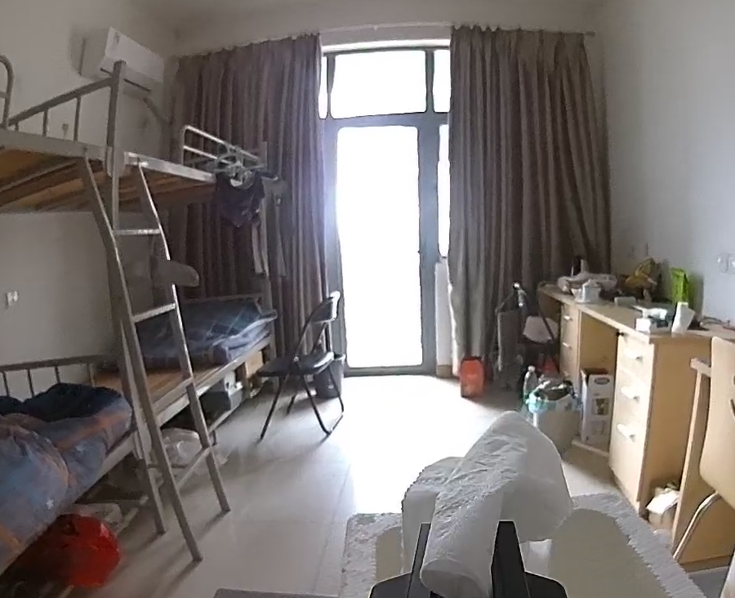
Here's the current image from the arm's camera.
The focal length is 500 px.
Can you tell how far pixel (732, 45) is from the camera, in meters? 1.657m
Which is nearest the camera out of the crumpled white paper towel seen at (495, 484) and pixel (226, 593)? the crumpled white paper towel seen at (495, 484)
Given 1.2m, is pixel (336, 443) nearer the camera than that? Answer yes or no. no
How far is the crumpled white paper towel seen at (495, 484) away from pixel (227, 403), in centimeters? 309.0cm
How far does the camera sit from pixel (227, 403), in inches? 118.3in
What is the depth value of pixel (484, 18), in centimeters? 344.0cm
